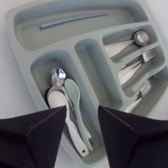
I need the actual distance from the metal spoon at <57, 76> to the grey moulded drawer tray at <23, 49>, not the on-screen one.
Somewhere around 2.4 inches.
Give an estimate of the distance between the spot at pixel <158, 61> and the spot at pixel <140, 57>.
Best guess: 2.5 inches.
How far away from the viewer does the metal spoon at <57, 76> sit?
6.3 inches from the camera.
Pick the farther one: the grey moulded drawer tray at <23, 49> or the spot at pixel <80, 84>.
The spot at pixel <80, 84> lies farther out.
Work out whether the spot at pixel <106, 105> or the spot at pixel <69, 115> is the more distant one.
the spot at pixel <106, 105>
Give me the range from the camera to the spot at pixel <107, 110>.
3.9 inches, roughly.
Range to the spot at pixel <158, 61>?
About 10.9 inches.
